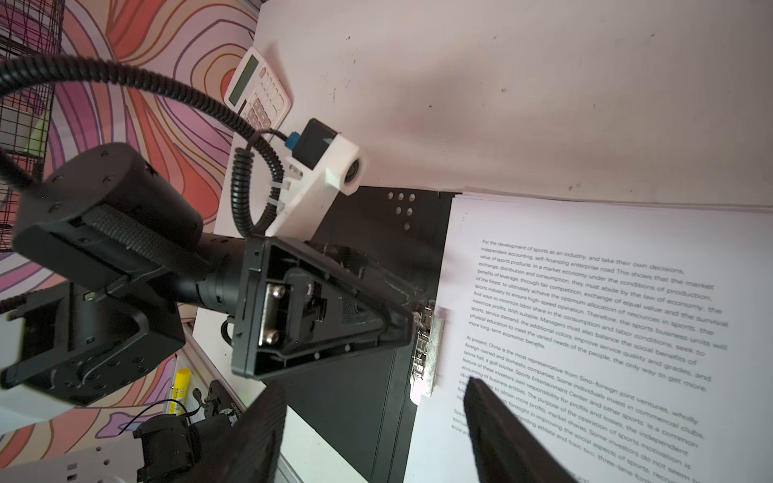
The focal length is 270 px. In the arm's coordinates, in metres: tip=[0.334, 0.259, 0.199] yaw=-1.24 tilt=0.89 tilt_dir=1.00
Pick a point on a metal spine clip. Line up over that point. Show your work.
Metal spine clip: at (431, 351)
Spot straight below the gripper: (496, 335)
Gap right in the image: about -0.064 m
Gap up in the image: about -0.019 m
Image right, in the arm's axes = (cos(yaw), sin(yaw)) = (cos(-1.24), sin(-1.24)) = (0.325, -0.946)
Image up, in the arm's axes = (-sin(yaw), cos(yaw)) = (0.946, 0.325)
Move = gap right * image right + gap up * image up = -0.064 * (0.325, -0.946) + (-0.019) * (0.946, 0.325) = (-0.039, 0.054) m
Goal = tip + move = (0.334, 0.259) + (-0.039, 0.054) = (0.295, 0.313) m
Length of the move = sqrt((-0.039)^2 + 0.054^2) = 0.067 m
Lined up already (within 0.02 m)? 0.067 >= 0.02, so no
